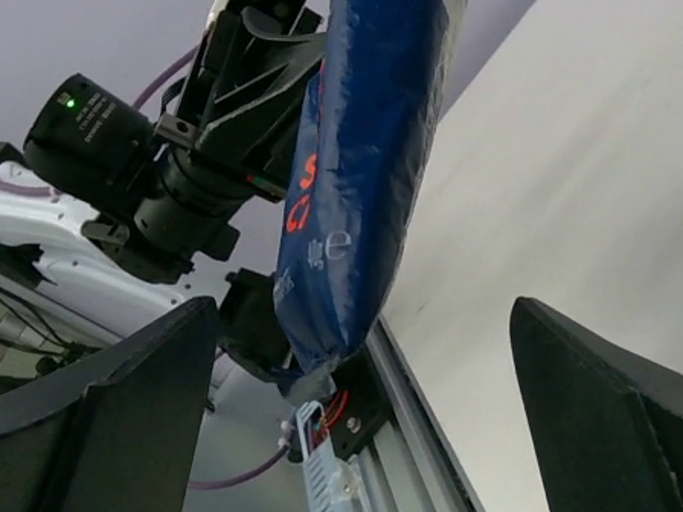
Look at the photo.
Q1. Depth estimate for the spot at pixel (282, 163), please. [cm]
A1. Close to 27 cm.

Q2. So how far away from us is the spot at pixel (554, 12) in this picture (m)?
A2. That's 0.69 m.

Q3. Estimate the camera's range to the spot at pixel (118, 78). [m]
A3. Estimated at 0.76 m.

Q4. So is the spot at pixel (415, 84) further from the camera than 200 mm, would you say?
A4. No.

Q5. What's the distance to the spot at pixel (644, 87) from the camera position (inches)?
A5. Close to 19 in.

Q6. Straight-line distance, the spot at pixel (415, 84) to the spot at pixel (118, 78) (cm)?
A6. The distance is about 74 cm.

